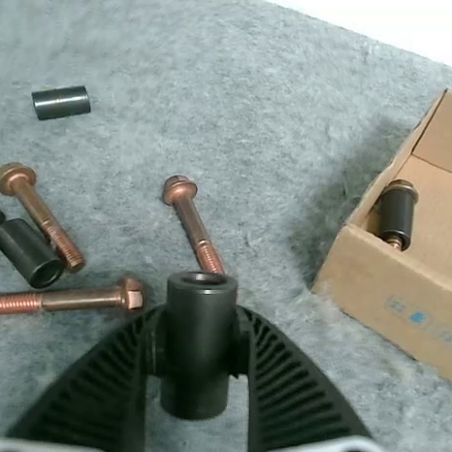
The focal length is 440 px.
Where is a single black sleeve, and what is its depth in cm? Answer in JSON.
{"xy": [61, 101], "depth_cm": 28.0}
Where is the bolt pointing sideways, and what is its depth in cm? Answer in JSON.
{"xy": [61, 300], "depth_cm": 19.4}
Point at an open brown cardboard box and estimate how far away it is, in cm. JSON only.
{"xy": [424, 292], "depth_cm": 17.5}
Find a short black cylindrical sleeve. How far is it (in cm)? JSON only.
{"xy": [192, 378], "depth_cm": 11.9}
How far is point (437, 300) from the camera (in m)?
0.173
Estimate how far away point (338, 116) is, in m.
0.324
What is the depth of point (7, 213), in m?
0.231
